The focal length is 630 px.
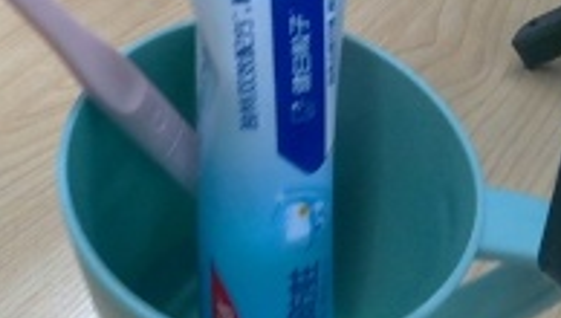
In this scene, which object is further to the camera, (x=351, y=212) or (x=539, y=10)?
(x=539, y=10)

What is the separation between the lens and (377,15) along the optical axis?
0.32 metres

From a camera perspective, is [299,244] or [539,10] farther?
[539,10]

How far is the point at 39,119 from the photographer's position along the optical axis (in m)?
0.25

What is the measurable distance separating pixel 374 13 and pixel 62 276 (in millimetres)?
197

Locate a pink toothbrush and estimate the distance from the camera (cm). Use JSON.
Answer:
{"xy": [59, 39], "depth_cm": 12.2}

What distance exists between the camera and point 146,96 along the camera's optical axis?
0.14 meters

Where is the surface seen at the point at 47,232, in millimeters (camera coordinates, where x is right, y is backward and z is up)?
(-85, -221, -27)

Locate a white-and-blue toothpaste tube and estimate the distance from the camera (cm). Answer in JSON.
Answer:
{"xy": [276, 27], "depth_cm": 11.9}

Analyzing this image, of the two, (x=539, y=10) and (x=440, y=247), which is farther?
(x=539, y=10)

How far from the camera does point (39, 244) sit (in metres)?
0.22

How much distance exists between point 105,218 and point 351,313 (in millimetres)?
80

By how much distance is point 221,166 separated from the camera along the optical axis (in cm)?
13.5

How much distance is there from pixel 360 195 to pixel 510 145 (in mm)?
125

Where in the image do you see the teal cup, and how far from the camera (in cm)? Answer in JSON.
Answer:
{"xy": [391, 229], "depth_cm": 17.3}

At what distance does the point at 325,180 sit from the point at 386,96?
35 millimetres

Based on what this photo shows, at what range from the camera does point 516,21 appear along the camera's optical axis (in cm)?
33.0

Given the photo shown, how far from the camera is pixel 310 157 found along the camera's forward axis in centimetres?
13.2

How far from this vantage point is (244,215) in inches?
5.39

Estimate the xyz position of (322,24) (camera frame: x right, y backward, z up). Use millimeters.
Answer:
(8, -122, 26)
